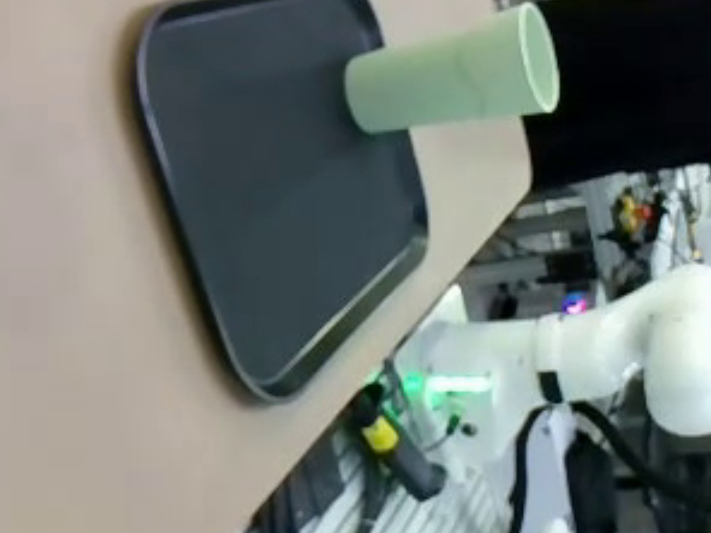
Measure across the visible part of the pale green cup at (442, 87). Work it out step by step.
True size: about 17.0 cm
Opposite edges: (354, 115), (554, 53)
Size in pixels = sqrt((554 - 354)^2 + (115 - 53)^2) = 209 px
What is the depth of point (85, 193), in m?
0.42
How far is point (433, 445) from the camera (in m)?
1.05
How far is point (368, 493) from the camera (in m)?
0.95
